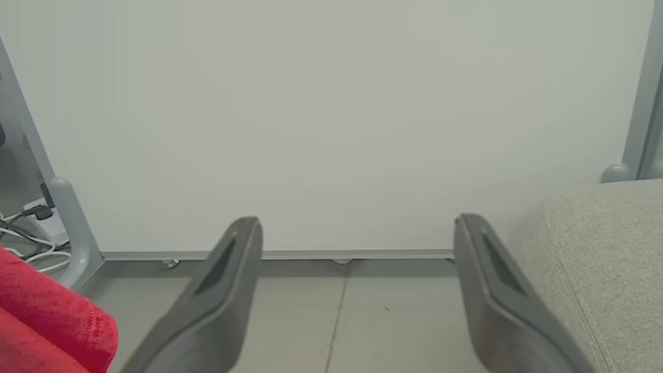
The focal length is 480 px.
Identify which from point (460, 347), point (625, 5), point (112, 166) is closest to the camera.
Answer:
point (625, 5)

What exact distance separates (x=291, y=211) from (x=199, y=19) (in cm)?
34.5

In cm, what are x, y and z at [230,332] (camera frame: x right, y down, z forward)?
(-1.8, 2.6, 8.6)

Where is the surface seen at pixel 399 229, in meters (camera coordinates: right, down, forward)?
(0.121, 0.077, 0.846)

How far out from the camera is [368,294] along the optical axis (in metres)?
0.881

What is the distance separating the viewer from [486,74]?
2.285 feet

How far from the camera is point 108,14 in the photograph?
0.716m

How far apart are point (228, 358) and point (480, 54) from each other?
678mm

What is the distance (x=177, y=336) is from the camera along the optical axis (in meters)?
0.078

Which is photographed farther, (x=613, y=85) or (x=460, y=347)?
(x=460, y=347)

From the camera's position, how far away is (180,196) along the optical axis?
86.2cm

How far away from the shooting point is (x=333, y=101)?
29.23 inches

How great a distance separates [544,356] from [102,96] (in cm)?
83.6

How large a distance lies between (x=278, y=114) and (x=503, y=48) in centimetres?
35.4

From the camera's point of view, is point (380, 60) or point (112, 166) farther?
point (112, 166)

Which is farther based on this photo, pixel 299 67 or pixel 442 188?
pixel 442 188

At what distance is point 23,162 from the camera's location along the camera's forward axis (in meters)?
1.654

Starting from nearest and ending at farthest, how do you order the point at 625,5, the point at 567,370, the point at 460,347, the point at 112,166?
the point at 567,370 → the point at 625,5 → the point at 460,347 → the point at 112,166

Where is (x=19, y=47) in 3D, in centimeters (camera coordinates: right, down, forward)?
(-48.6, -21.8, 75.7)

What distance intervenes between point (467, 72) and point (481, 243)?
2.137 ft

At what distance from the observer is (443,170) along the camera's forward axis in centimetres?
77.9

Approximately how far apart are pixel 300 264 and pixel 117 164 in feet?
1.284

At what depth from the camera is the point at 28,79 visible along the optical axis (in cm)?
78.3
